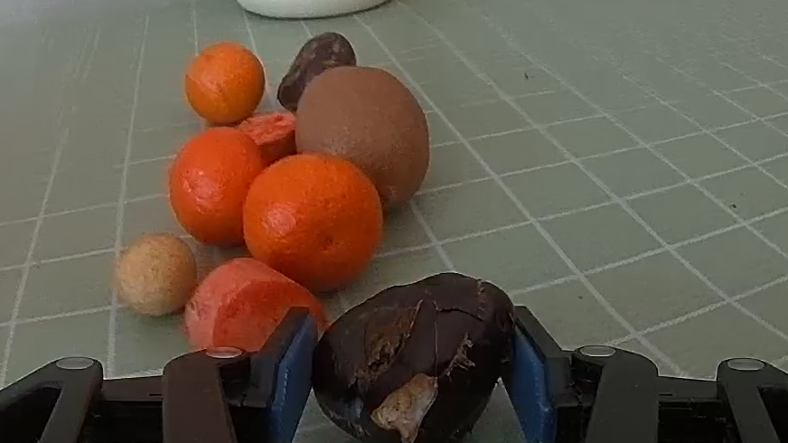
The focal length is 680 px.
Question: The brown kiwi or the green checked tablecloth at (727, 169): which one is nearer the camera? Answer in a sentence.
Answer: Weighing the brown kiwi against the green checked tablecloth for camera distance, the nearer is the brown kiwi.

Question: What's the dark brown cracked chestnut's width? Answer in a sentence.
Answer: Side to side, the width of the dark brown cracked chestnut is about 3.5 centimetres.

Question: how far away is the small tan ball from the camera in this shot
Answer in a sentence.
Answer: The camera sees the small tan ball at a depth of 18.8 centimetres.

